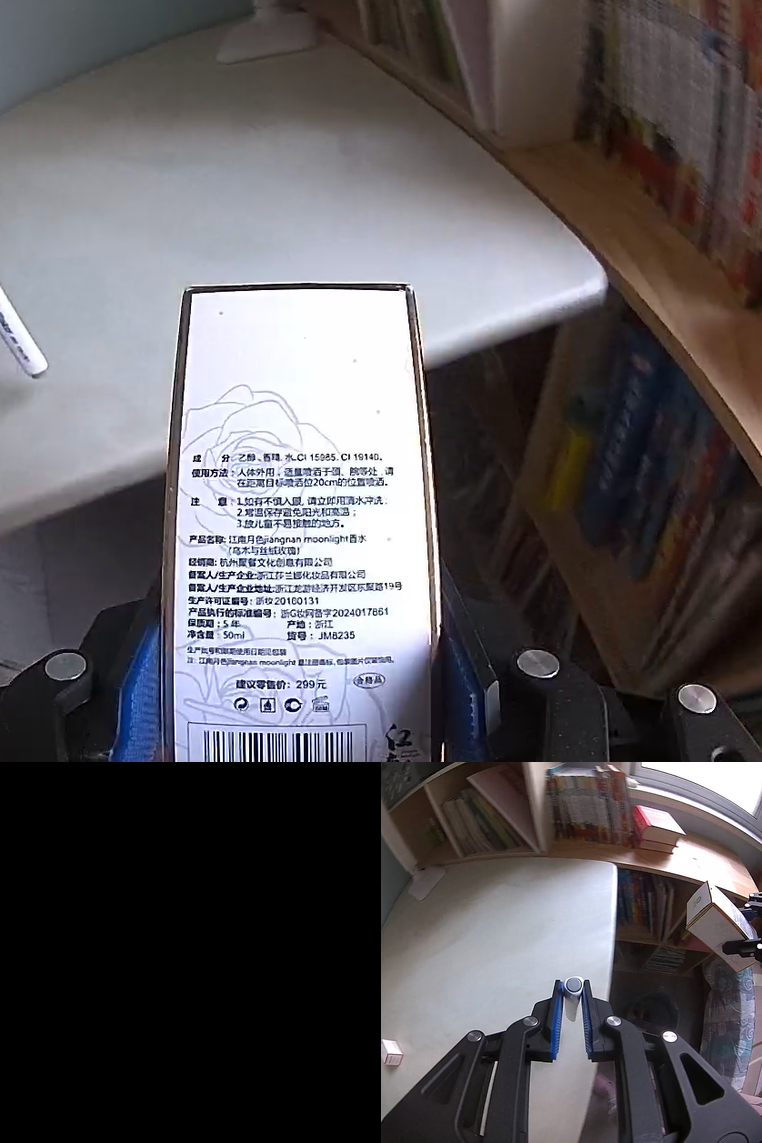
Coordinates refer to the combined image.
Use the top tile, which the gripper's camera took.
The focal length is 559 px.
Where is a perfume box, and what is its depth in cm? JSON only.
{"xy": [301, 558], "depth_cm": 9.1}
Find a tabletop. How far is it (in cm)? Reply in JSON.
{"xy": [204, 193], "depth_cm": 38.1}
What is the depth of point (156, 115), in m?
0.491
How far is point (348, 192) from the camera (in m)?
0.351
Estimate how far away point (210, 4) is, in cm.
63.1
